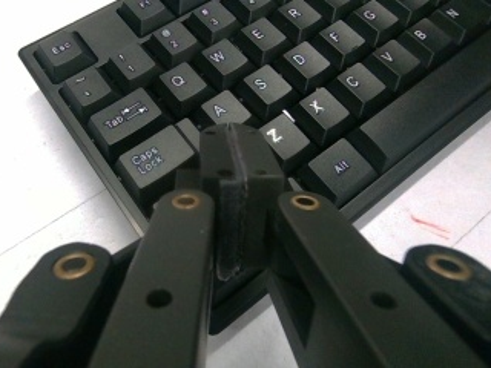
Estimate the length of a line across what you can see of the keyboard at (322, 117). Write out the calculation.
Physical span ≈ 15.2 cm
Endpoints: (60, 117), (479, 117)
Span in the image = 479 − 60 = 419 px
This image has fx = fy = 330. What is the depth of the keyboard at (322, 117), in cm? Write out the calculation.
Distance = focal length × physical span / span in the image = 330 × 15.2 / 419 = 12.0 cm
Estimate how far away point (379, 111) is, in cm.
12.0
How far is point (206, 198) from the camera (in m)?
0.075
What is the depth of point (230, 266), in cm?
8.5
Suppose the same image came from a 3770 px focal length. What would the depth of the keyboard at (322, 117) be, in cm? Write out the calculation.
Distance = focal length × physical span / span in the image = 3770 × 15.2 / 419 = 136.8 cm
